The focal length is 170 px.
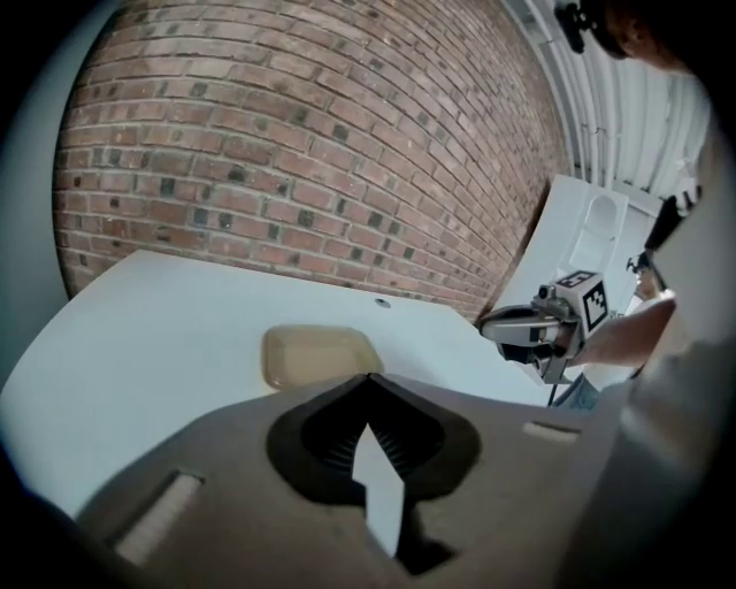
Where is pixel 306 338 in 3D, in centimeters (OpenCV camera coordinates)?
(-9.9, 7.4, 26.6)

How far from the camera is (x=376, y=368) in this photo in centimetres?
24.4

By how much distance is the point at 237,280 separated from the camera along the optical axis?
350 millimetres

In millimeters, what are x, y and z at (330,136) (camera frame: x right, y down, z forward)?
(-89, -379, 330)

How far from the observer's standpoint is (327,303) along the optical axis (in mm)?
432

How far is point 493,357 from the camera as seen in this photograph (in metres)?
0.527

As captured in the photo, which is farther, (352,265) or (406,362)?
(352,265)

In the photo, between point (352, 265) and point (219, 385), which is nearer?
point (219, 385)

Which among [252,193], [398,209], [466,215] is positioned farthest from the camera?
[466,215]

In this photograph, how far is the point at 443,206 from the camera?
572 mm

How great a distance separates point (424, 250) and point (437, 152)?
349mm

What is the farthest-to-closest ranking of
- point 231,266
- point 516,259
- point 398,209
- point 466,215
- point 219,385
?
point 516,259 → point 466,215 → point 398,209 → point 231,266 → point 219,385

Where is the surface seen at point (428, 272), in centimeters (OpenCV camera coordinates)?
(25.9, -8.9, 71.5)

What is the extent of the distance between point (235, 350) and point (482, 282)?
47.84 inches

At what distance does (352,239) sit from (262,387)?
43.2cm

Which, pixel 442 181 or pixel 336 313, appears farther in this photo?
pixel 442 181

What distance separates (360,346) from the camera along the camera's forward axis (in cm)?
29.0

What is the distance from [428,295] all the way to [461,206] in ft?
1.365

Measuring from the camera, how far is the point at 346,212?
0.453 m

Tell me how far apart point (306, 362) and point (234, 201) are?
0.396m

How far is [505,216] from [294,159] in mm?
1035

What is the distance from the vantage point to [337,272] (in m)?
0.539

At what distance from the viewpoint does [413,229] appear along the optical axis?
573 mm
